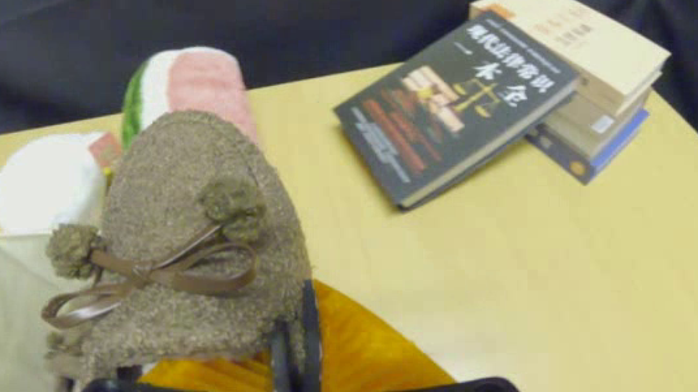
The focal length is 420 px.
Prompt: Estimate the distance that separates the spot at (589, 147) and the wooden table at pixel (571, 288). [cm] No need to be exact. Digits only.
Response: 19

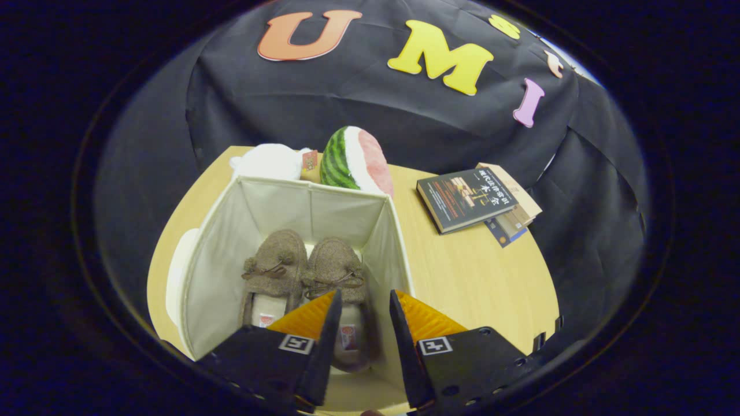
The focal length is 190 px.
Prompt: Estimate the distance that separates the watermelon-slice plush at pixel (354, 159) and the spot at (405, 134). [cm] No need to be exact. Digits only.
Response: 41

